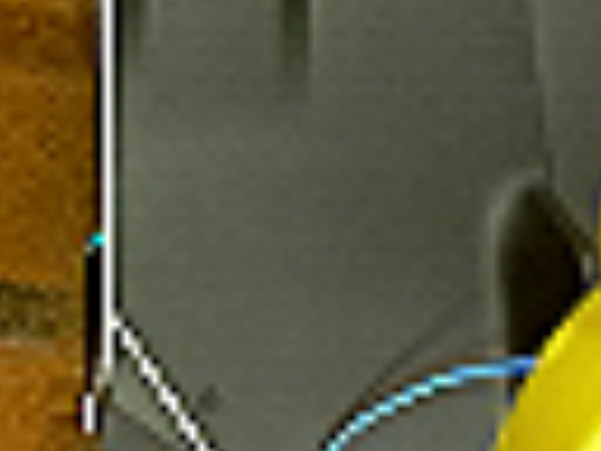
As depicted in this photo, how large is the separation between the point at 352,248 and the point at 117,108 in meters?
0.14

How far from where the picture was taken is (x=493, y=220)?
0.44m

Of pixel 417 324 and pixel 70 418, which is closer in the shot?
pixel 417 324

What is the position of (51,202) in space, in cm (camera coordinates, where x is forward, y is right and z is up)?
(70.2, -20.2, 1.9)

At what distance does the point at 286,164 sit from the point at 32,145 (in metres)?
0.34

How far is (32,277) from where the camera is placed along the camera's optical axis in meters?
0.70

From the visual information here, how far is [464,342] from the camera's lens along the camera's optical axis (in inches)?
16.90

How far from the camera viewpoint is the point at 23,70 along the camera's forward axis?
0.70 meters

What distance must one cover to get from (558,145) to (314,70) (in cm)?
14.6

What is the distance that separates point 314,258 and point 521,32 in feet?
0.56

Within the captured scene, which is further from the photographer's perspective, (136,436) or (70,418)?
(70,418)

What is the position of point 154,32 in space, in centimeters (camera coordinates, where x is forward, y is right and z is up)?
(43.8, -7.4, 9.9)

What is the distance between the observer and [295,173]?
436mm

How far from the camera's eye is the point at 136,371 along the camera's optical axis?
39.8 centimetres

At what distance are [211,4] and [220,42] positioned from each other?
0.02m

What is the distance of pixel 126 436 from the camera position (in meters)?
0.39

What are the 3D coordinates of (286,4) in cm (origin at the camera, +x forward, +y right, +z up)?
(44.7, -0.7, 11.6)

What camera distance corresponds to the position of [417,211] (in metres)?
0.44

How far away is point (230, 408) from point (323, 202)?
11.2 cm

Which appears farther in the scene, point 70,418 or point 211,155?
point 70,418

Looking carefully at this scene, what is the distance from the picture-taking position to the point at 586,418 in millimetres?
128
